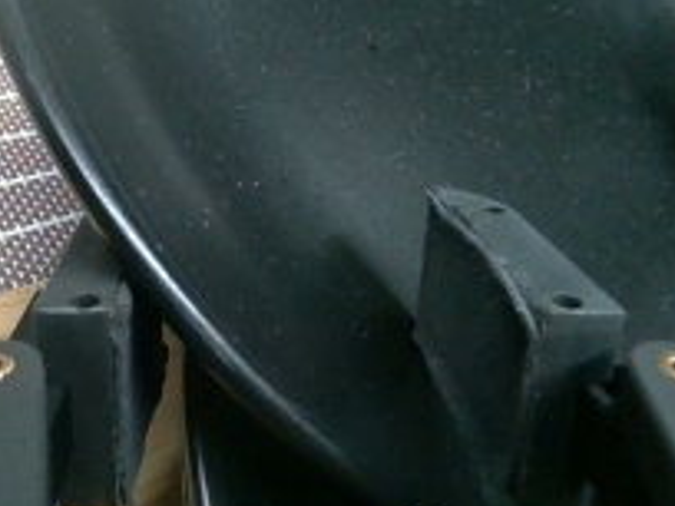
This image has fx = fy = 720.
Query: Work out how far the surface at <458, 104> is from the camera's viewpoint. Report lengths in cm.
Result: 15.0 cm
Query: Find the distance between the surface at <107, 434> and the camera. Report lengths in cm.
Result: 7.2 cm
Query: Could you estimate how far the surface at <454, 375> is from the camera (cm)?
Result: 9.2 cm
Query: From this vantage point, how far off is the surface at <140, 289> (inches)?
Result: 3.1 in
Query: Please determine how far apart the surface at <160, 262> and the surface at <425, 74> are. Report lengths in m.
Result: 0.087 m
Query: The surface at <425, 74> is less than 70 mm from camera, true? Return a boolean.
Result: False
